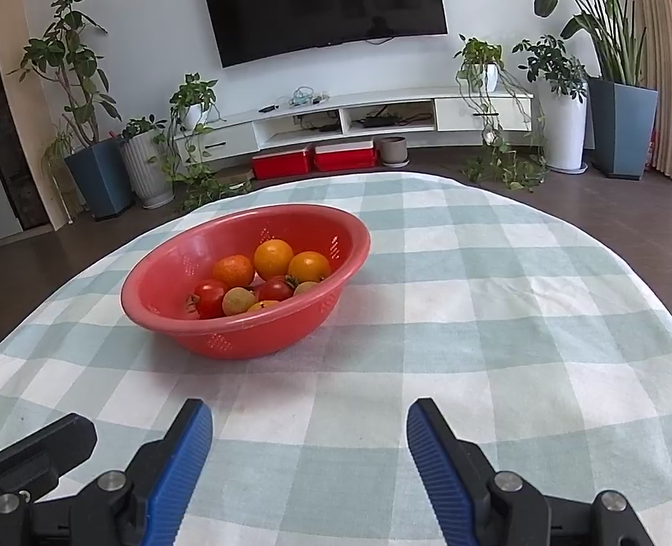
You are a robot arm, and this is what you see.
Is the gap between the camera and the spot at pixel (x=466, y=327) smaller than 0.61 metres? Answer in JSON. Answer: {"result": true}
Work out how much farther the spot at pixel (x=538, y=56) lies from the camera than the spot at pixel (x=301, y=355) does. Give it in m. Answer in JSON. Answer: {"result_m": 1.36}
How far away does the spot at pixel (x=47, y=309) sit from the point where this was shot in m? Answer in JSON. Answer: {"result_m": 0.39}
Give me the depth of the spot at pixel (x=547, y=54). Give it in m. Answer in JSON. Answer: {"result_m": 1.59}
